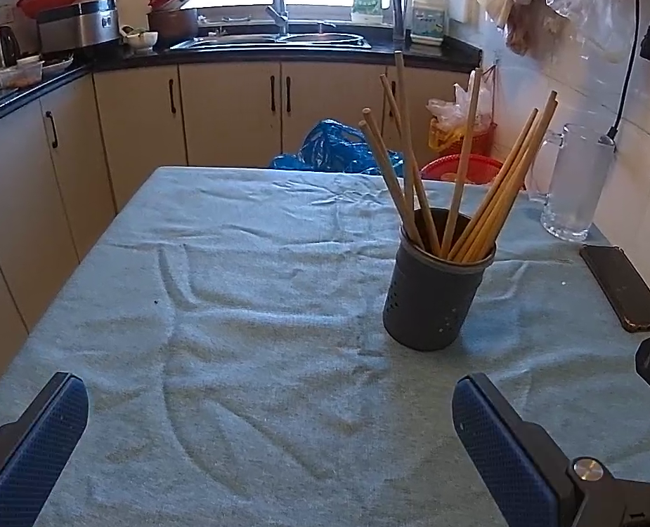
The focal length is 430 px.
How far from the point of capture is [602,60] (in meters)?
0.676

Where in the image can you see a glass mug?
[574,181]

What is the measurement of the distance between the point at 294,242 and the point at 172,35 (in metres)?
1.542

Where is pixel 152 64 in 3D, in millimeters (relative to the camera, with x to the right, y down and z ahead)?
(-609, -725, 1352)

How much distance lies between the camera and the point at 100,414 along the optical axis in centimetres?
28.5

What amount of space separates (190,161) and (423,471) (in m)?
1.530

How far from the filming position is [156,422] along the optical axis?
0.288 m

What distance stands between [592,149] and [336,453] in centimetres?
48.9

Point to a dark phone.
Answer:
(625, 286)

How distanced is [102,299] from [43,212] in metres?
1.037

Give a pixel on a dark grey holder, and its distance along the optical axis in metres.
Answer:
(437, 286), 0.330 metres

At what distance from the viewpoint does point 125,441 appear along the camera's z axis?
269mm

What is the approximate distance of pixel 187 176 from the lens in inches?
24.70

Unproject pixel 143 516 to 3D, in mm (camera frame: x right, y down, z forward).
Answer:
(-111, 165, 225)

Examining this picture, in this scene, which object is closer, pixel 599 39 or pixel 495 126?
pixel 599 39

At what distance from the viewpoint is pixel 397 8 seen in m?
1.696

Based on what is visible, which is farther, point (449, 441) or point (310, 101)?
point (310, 101)

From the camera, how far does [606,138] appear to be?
502mm

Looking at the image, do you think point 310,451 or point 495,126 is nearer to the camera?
point 310,451

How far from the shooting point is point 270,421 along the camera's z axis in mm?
303
